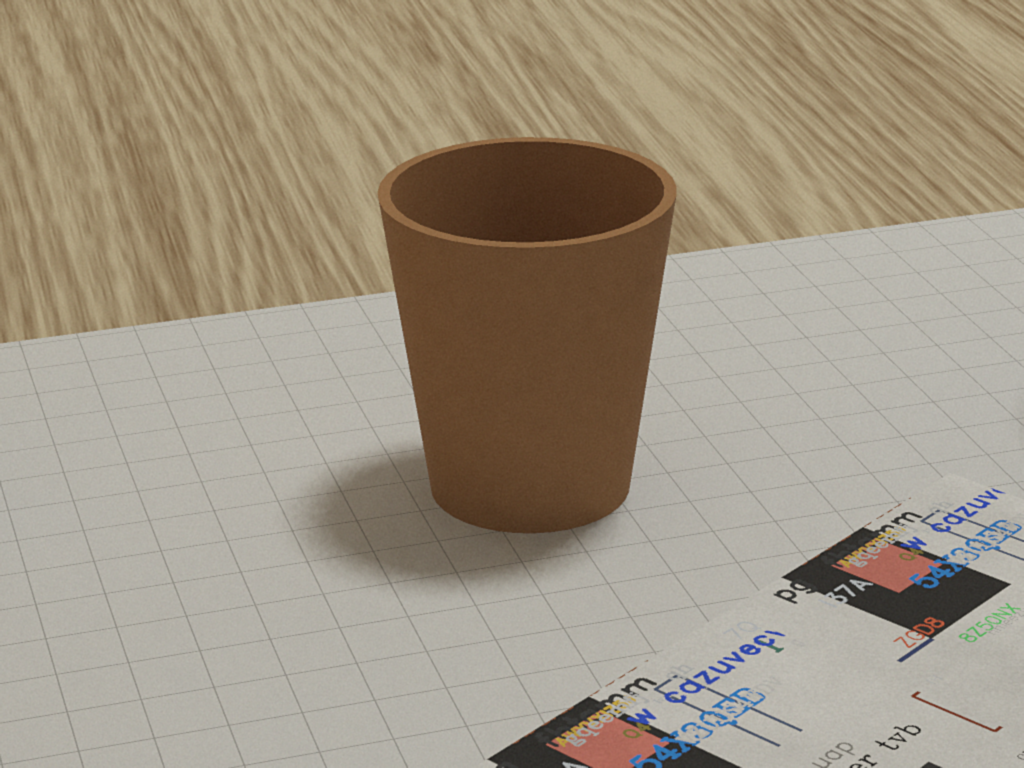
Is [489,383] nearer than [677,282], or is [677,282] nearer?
[489,383]

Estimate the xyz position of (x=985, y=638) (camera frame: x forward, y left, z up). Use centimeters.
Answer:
(51.1, -8.9, -4.8)

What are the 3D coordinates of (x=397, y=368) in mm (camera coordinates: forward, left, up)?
(758, 32, 4)

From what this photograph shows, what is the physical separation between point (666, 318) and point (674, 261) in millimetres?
42

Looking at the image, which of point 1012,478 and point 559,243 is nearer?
point 559,243

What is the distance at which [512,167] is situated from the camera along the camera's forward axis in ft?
2.265

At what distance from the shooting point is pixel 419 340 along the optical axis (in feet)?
2.153

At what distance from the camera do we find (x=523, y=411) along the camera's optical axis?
65.1 cm

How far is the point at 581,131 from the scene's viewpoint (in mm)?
928

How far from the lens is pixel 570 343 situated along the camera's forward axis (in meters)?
0.642

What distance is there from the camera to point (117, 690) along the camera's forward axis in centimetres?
60.8

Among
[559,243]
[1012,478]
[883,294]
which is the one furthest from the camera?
[883,294]

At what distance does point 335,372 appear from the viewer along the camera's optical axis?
0.756m

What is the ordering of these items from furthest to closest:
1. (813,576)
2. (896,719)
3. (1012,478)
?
1. (1012,478)
2. (813,576)
3. (896,719)

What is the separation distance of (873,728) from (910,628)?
0.036 meters

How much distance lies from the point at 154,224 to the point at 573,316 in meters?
0.256

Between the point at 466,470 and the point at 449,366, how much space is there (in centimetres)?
3.0

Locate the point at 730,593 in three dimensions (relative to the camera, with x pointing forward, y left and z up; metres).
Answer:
(0.643, -0.052, -0.050)

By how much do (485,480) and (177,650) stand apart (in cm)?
9.0

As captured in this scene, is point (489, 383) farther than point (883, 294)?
No

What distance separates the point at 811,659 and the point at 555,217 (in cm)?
21.5

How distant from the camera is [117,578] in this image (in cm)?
65.3

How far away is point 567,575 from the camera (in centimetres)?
65.2
